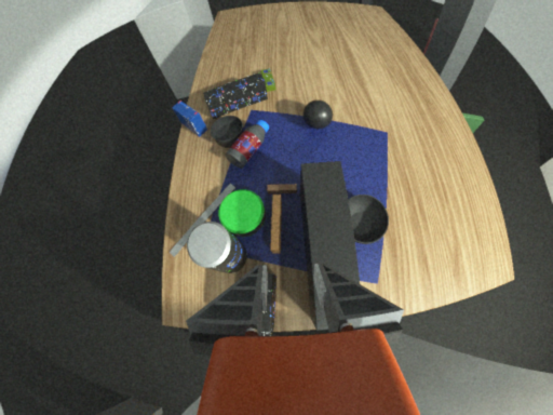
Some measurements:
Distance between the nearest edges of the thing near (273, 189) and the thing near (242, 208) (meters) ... 0.021
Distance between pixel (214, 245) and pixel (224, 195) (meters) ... 0.176
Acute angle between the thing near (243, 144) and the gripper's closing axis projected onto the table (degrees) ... 56
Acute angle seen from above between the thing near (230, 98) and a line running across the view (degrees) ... 21
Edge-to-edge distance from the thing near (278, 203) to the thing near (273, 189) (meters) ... 0.019
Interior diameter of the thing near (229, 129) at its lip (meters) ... 0.072
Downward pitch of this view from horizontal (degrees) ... 70
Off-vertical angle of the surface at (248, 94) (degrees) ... 0
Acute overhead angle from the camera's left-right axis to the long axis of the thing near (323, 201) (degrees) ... 87
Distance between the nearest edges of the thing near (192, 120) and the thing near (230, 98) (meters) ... 0.031
